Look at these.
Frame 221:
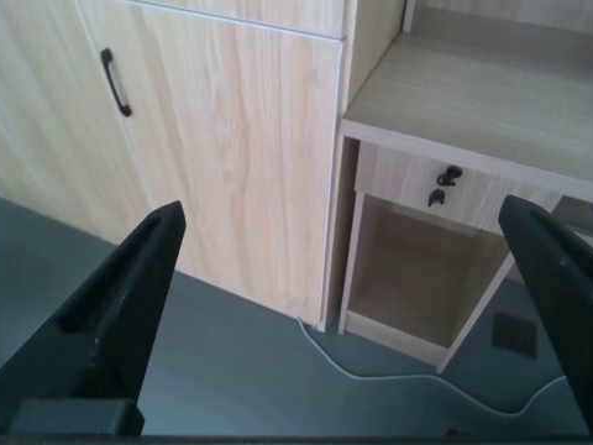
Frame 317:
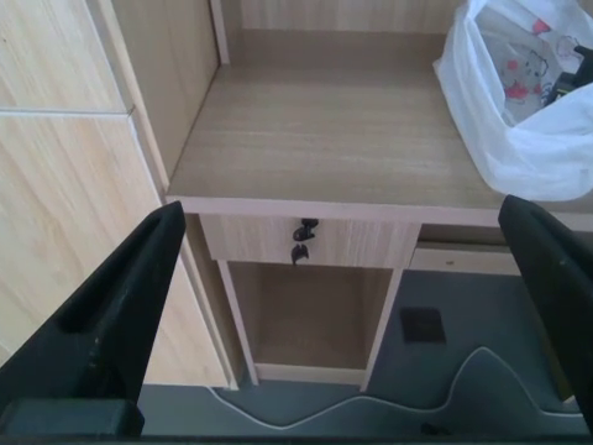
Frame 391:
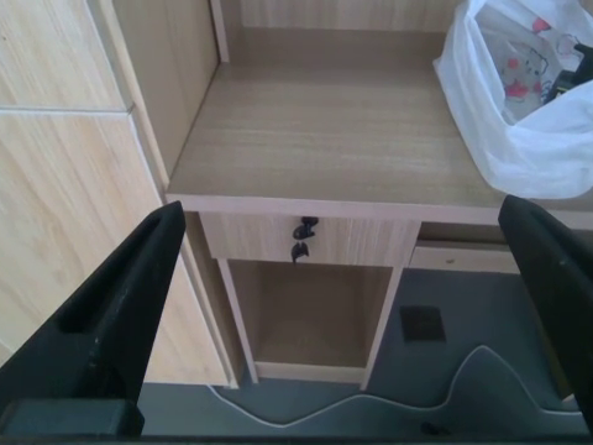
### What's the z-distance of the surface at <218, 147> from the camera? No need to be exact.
20 inches

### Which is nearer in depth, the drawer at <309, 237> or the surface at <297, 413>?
the drawer at <309, 237>

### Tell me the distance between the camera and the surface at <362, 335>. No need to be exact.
34 inches

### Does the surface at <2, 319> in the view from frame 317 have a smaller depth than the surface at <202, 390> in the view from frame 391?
yes

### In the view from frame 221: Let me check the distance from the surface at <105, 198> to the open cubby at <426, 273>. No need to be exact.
30 inches

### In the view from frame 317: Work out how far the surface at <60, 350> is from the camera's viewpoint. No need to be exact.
3 inches

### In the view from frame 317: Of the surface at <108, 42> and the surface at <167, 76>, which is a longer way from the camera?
the surface at <167, 76>

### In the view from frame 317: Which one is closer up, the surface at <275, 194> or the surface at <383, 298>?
the surface at <275, 194>

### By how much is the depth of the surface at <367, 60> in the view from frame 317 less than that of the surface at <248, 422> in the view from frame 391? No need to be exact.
9 inches

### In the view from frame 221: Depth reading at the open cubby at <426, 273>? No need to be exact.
38 inches

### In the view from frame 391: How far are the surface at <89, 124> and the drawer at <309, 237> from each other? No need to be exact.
10 inches

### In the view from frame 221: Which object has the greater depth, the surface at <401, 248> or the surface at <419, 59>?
the surface at <401, 248>

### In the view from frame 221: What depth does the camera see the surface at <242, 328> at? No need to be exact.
39 inches

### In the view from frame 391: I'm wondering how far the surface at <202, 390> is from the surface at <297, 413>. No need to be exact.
8 inches

